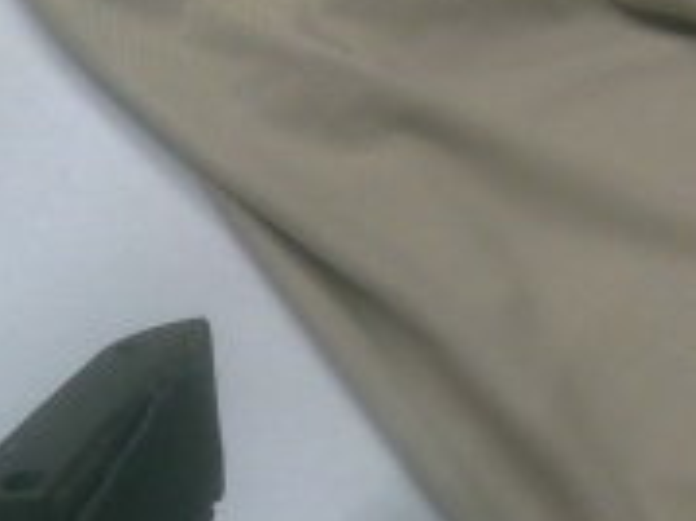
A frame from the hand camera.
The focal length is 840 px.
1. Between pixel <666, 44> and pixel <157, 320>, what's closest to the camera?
pixel <157, 320>
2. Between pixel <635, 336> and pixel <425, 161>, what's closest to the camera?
pixel <635, 336>
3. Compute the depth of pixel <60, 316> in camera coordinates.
16.2 centimeters
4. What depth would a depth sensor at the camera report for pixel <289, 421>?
14.9 centimeters
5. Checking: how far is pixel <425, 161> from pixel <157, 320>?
6.7 centimeters
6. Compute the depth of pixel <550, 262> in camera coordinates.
16.9 centimeters
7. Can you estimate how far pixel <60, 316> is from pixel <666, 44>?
15.7 centimeters
